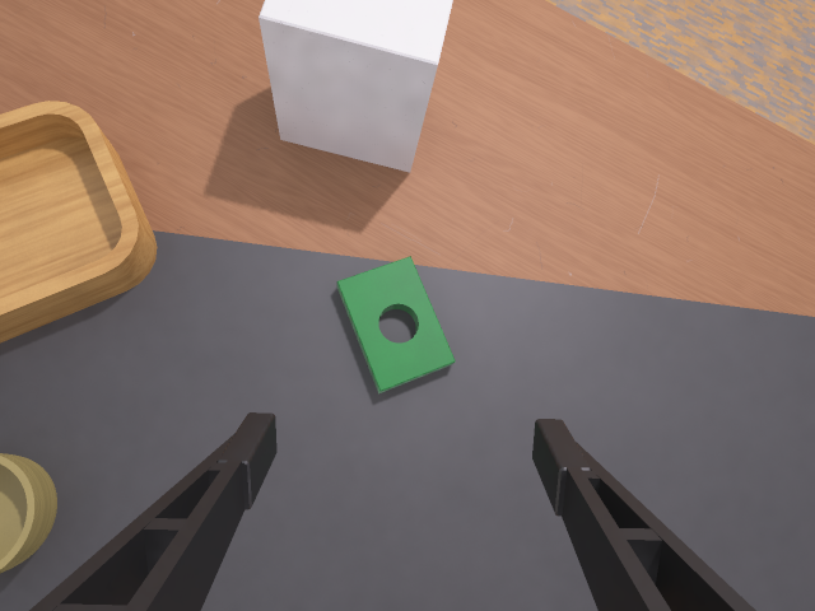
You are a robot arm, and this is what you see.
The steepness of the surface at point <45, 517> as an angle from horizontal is 87°.
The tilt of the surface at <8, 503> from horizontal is 0°.
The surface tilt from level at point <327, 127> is 90°.
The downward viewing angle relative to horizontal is 73°.
